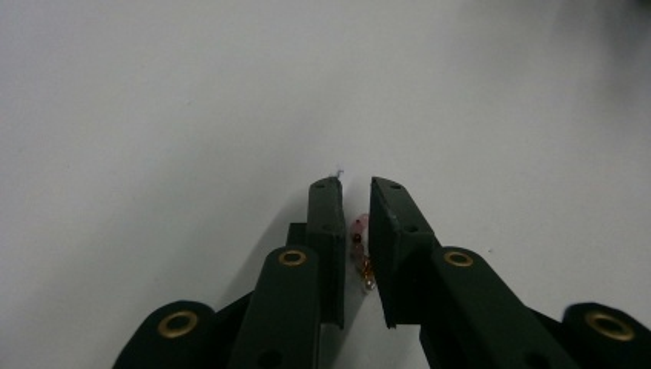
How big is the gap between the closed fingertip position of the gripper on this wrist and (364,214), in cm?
0.6

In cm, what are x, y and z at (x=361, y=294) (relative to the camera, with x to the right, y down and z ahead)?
(1.2, 3.6, 10.8)

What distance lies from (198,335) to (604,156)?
0.175 m

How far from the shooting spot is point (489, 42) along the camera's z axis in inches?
6.91

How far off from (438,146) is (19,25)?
193 mm

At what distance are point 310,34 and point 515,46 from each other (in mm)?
109

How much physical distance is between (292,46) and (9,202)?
0.125m

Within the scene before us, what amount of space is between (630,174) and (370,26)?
0.447 ft

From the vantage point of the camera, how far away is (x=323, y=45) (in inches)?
6.38

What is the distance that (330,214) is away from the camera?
3.17 inches

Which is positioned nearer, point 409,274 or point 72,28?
point 409,274

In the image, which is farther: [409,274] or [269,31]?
[269,31]

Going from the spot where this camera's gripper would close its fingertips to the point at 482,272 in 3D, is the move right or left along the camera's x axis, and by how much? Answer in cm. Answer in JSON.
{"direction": "right", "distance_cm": 2.1}

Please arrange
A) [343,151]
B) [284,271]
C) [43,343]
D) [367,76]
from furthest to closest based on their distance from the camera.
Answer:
[367,76] → [343,151] → [43,343] → [284,271]

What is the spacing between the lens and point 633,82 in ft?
0.564

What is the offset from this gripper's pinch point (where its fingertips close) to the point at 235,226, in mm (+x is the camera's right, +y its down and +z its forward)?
(-41, 7, 2)

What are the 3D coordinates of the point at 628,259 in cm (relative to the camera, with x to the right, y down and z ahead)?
(11.4, 2.8, 12.4)

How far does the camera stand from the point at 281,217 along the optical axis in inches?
4.66

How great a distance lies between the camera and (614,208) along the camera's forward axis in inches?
5.28

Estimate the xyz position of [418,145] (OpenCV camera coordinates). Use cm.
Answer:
(3.9, -1.6, 13.9)

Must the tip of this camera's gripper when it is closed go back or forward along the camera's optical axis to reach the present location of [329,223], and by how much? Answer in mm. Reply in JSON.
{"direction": "back", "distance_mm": 37}

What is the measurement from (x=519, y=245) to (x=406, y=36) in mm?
114

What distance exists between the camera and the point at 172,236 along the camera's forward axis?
0.112 meters

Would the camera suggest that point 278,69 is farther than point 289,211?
Yes

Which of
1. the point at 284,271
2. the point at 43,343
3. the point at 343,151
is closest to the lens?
the point at 284,271

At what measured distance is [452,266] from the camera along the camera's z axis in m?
0.067

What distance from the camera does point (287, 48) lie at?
0.158 m
